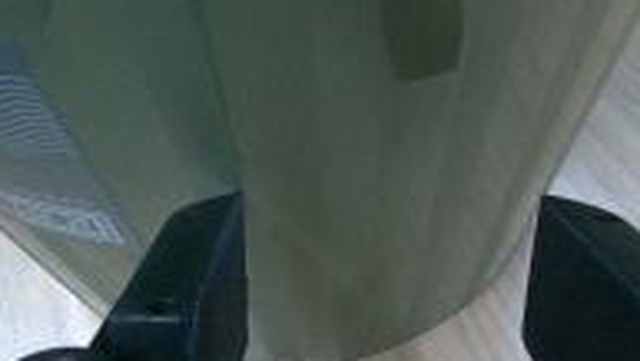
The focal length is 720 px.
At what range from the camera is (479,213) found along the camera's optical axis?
147 millimetres

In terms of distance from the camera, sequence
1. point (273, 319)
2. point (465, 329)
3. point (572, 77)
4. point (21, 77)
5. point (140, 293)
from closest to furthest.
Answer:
point (140, 293)
point (21, 77)
point (572, 77)
point (273, 319)
point (465, 329)

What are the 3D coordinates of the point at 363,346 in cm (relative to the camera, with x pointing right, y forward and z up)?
(1.1, 18.0, -4.2)

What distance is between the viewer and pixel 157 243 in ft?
0.285

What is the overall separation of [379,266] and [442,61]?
0.057 meters

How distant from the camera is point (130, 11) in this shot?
89 millimetres

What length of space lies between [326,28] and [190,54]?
0.018 metres

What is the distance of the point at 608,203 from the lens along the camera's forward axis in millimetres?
209

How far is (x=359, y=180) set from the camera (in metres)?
0.124

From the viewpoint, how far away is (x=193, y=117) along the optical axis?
0.107 metres

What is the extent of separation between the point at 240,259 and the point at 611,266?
47mm

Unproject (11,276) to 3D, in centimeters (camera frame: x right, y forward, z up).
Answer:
(-9.1, 21.0, -2.8)

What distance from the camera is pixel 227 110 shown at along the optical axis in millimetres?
107

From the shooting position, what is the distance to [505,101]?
120 millimetres

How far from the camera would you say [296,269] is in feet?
0.449

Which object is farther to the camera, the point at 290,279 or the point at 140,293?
the point at 290,279

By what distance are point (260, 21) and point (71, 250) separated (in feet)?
0.226

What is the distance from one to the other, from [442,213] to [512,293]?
0.064 m

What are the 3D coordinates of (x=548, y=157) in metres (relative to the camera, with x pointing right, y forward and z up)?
(0.046, 0.146, 0.005)

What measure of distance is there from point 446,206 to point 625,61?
134 mm

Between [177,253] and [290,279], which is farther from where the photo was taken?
[290,279]

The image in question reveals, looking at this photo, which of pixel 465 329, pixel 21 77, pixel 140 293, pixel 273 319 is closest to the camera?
pixel 140 293

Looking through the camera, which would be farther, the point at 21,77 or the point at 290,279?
the point at 290,279
